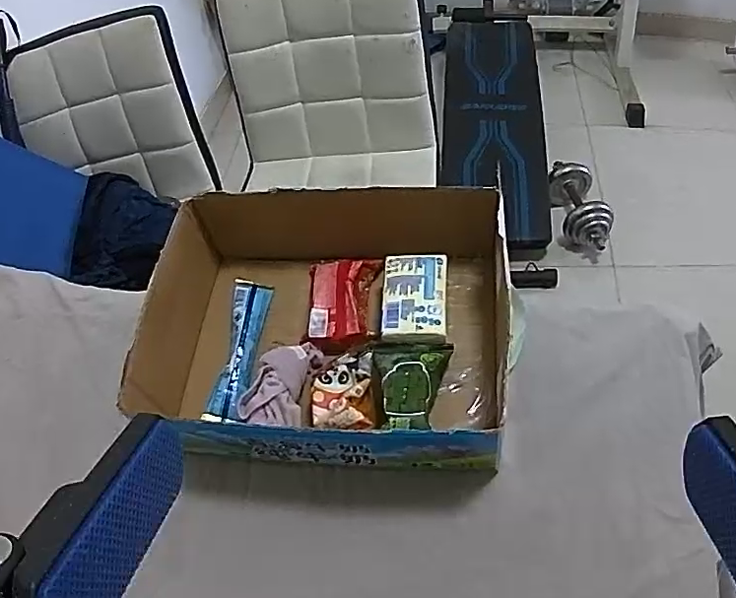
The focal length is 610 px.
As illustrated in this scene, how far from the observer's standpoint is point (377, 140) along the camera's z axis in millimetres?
1189

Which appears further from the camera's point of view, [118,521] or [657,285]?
[657,285]

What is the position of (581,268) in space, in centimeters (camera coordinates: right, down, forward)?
(52.8, -7.1, 145.2)

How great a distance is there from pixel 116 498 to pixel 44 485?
1.928 ft

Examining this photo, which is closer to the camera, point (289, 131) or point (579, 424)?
point (579, 424)

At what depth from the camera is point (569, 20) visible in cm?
188.8

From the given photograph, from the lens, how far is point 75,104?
3.427 ft

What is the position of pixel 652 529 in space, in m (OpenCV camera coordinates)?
(0.242, 0.208, 0.467)

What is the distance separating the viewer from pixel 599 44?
199.9 centimetres

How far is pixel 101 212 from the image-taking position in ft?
3.579

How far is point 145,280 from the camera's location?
1066mm

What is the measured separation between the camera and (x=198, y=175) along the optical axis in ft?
3.876

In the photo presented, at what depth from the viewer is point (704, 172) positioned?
1575mm

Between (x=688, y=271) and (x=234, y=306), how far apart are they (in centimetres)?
121.2

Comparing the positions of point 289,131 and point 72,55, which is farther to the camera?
point 289,131

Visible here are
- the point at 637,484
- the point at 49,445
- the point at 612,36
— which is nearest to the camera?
the point at 637,484

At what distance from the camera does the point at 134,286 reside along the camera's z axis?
105.8 centimetres

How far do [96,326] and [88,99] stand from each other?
0.593 meters

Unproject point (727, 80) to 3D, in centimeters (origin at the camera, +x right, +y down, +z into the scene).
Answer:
(128.1, -76.9, 181.2)

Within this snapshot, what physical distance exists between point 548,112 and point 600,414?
4.883 feet

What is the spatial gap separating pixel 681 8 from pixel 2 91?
2.206 m

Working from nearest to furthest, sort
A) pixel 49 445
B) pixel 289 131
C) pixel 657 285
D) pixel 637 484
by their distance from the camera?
pixel 637 484 < pixel 49 445 < pixel 289 131 < pixel 657 285

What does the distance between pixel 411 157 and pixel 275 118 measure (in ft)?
0.931
